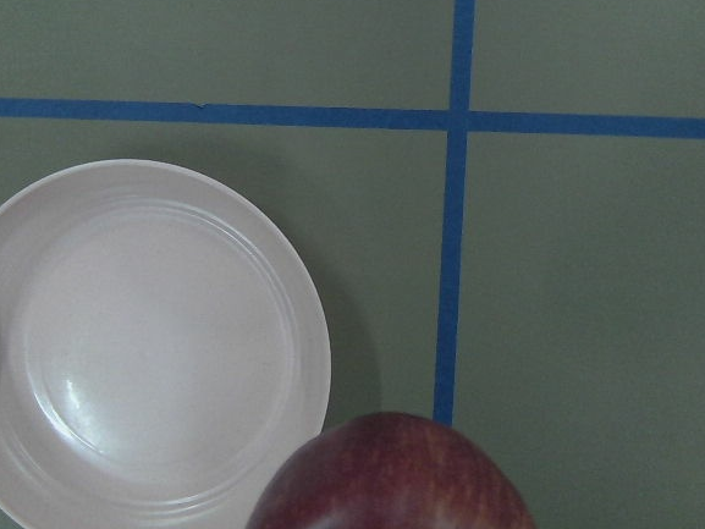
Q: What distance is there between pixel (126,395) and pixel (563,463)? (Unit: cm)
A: approx. 23.5 centimeters
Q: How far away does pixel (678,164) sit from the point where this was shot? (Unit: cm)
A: approx. 28.6 centimeters
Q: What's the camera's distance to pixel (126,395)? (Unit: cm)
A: approx. 30.4 centimeters
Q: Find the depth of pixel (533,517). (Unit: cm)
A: approx. 30.2 centimeters
